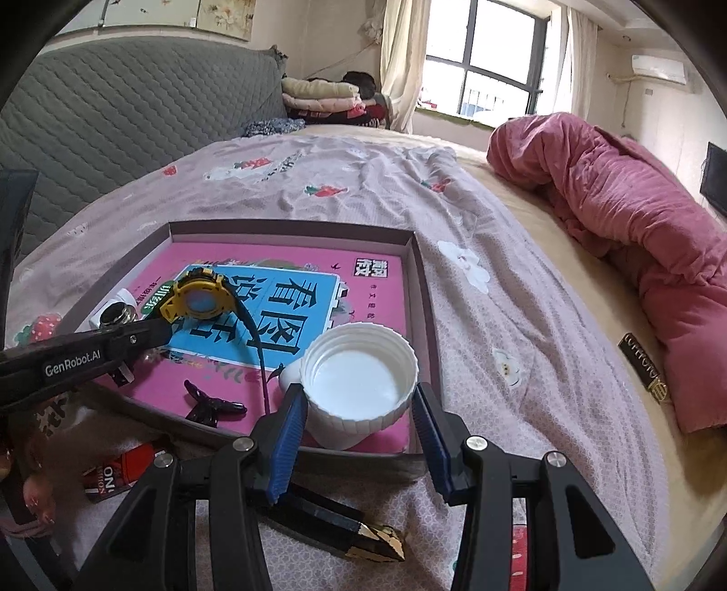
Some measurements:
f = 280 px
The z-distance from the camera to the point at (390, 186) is 49.0 centimeters.
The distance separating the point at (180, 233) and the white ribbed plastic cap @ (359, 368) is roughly 30.7 centimeters.
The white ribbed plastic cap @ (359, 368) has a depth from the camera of 12.4 centimeters.
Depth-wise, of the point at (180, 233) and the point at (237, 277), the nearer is the point at (237, 277).
